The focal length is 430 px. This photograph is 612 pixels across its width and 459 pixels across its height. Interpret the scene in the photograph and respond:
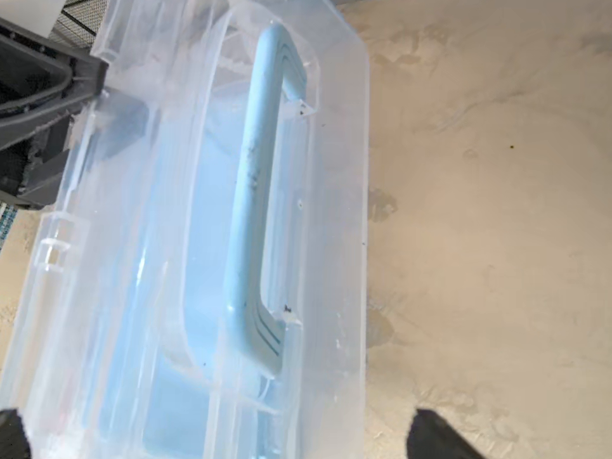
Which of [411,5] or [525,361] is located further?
[411,5]

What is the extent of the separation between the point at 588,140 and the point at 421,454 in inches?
9.85

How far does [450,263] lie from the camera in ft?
0.985

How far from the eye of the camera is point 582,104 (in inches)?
11.59

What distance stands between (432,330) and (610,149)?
0.450 ft

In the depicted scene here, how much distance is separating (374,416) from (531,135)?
0.192 m

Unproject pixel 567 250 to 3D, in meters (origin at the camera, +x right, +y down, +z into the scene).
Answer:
(0.139, 0.009, 0.275)

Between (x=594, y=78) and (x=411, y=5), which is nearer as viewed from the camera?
(x=594, y=78)

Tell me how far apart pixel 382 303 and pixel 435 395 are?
0.059 m

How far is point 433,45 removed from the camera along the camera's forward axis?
0.356 meters

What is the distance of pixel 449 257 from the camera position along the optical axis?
301 millimetres

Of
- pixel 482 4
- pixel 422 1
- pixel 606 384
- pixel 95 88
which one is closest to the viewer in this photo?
pixel 95 88

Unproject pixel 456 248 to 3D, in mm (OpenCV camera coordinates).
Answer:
(91, 10, 302)

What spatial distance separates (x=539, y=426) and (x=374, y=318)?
0.098 m

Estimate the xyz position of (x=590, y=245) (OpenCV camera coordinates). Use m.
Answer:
(0.149, 0.006, 0.272)

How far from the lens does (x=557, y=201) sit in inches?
11.21

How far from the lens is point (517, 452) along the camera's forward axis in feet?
0.846

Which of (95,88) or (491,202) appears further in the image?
(491,202)

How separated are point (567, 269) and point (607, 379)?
5.2 centimetres

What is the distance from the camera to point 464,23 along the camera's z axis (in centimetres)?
35.0

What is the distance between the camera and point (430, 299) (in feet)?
0.983

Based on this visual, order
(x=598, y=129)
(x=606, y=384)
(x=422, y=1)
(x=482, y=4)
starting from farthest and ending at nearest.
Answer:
(x=422, y=1)
(x=482, y=4)
(x=598, y=129)
(x=606, y=384)

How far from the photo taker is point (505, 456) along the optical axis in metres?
0.259
